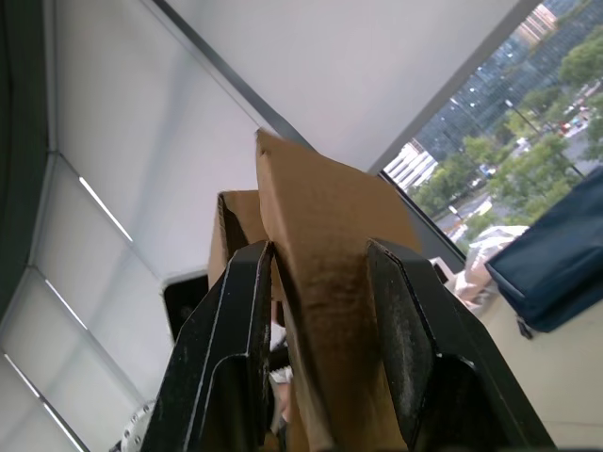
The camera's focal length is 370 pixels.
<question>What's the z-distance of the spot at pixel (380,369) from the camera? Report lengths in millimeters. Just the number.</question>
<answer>88</answer>
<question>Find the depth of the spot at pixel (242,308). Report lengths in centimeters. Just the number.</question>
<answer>6.8</answer>
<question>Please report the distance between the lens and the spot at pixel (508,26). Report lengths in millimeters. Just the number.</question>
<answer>816</answer>
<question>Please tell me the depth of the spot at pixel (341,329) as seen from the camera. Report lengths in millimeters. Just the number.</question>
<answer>89</answer>
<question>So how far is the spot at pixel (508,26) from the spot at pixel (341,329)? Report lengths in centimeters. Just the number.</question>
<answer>98.2</answer>
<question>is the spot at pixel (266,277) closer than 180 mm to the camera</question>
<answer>Yes</answer>
